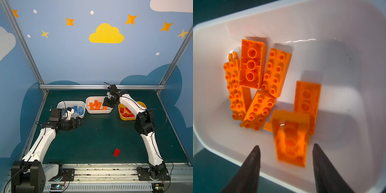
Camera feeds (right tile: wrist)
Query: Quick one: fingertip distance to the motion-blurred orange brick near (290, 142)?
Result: Distance from the claw tips to the motion-blurred orange brick near (290, 142) is estimated at 28 millimetres.
